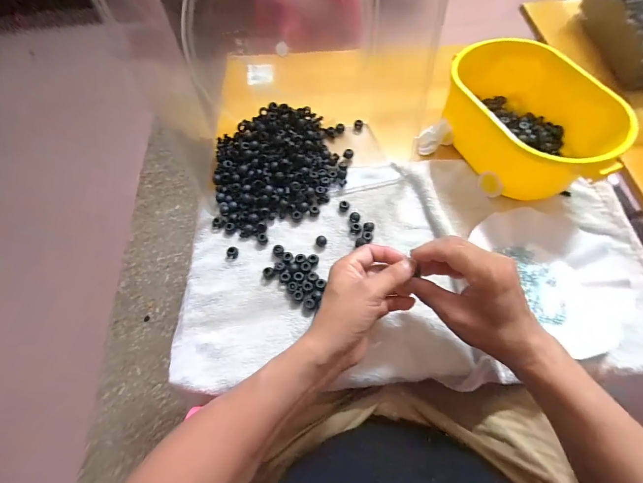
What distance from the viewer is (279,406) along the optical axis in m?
0.27

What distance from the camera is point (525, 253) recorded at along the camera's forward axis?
401mm

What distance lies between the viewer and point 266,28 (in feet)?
1.36

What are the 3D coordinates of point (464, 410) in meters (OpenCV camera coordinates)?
(0.177, 0.210, 0.383)

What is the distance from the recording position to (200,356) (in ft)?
1.18

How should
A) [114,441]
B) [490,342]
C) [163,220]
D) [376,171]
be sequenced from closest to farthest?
[490,342] → [376,171] → [114,441] → [163,220]

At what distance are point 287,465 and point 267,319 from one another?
159 millimetres

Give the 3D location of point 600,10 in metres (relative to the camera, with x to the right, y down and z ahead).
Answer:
(0.540, -0.446, 0.595)

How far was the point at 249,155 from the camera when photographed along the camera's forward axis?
0.45m

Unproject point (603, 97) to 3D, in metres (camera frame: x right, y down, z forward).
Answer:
(0.356, -0.181, 0.389)

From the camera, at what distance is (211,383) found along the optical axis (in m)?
0.35

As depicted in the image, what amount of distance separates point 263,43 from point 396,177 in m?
0.26

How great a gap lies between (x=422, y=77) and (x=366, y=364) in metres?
0.43

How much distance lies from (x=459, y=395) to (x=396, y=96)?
1.457ft

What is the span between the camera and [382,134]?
1.681 ft

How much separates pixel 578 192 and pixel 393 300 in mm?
340

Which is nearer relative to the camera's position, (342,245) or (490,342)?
(490,342)

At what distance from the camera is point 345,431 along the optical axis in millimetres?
360

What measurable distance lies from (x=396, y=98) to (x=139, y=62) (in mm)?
449

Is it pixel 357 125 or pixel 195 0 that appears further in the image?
pixel 357 125

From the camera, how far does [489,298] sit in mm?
257

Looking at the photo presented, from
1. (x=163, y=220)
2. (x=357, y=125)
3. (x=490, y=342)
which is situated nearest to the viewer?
(x=490, y=342)
